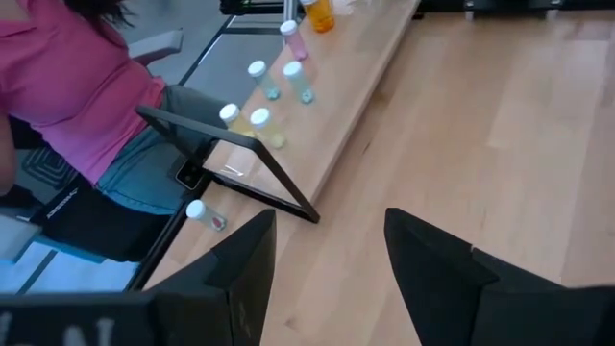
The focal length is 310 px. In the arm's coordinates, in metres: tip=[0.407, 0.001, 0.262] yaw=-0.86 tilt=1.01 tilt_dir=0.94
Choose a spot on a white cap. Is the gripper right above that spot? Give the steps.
White cap: pixel (261, 114)
Spot straight below the gripper: (408, 333)
Error right in the image ≈ -0.129 m
Error up in the image ≈ 0.240 m
Image right, in the arm's axes = (cos(yaw), sin(yaw)) = (cos(-0.86), sin(-0.86)) = (0.652, -0.758)
Image up, in the arm's axes = (-sin(yaw), cos(yaw)) = (0.758, 0.652)
Move = error right * image right + error up * image up = -0.129 * (0.652, -0.758) + 0.240 * (0.758, 0.652) = (0.098, 0.254) m
Goal = tip + move = (0.407, 0.001) + (0.098, 0.254) = (0.505, 0.255) m
Distance to move = sqrt(0.098^2 + 0.254^2) = 0.272 m
Lined up (within 0.02 m)? 0.272 >= 0.02, so no
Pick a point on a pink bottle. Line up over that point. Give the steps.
Pink bottle: pixel (289, 28)
Spot straight below the gripper: (408, 333)
Error right in the image ≈ -0.093 m
Error up in the image ≈ 0.403 m
Image right, in the arm's axes = (cos(yaw), sin(yaw)) = (cos(-0.86), sin(-0.86)) = (0.652, -0.758)
Image up, in the arm's axes = (-sin(yaw), cos(yaw)) = (0.758, 0.652)
Move = error right * image right + error up * image up = -0.093 * (0.652, -0.758) + 0.403 * (0.758, 0.652) = (0.245, 0.333) m
Goal = tip + move = (0.407, 0.001) + (0.245, 0.333) = (0.652, 0.334) m
Distance to move = sqrt(0.245^2 + 0.333^2) = 0.413 m
Lined up before the move (within 0.02 m)? 0.413 >= 0.02, so no
